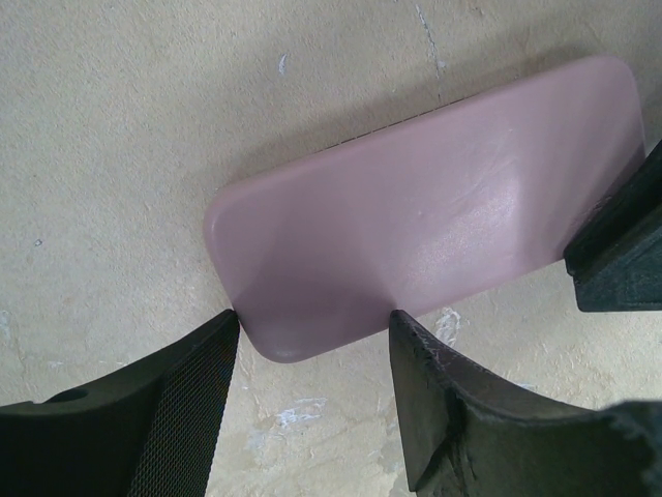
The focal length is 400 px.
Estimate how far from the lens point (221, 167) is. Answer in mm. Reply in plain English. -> Maybe 158 millimeters.
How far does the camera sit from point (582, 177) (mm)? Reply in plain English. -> Approximately 146 millimeters.
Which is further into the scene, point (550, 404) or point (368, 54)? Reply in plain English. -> That's point (368, 54).
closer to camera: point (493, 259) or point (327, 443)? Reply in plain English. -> That's point (493, 259).
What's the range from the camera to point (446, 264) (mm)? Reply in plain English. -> Around 151 millimeters.
